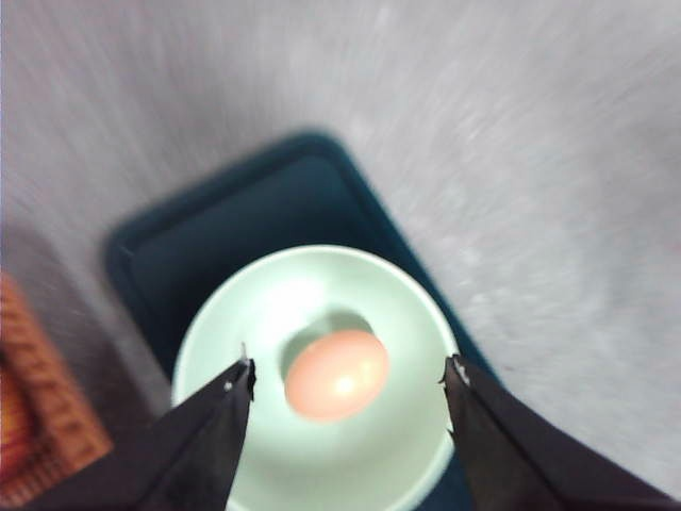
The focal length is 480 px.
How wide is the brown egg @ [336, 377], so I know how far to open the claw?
~5.9 cm.
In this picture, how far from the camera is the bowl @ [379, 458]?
~26.2 cm.
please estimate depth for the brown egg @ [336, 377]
~26.6 cm.
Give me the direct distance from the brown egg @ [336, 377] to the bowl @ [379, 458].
~4.8 cm.
